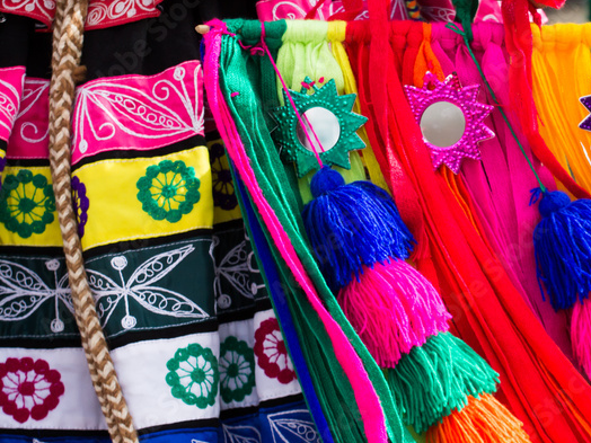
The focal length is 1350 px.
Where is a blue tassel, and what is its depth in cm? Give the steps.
Pixel: (352, 227)
Edge pixels: (311, 178), (381, 262)
Apparent size = sqrt((381 - 311)^2 + (262 - 178)^2) = 109 px
Real size ≈ 8.8 cm
Depth = focal length * real size / apparent size = 1350 * 8.8 / 109 = 109.0 cm
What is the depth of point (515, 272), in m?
1.141
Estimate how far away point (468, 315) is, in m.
1.109
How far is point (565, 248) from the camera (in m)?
1.097
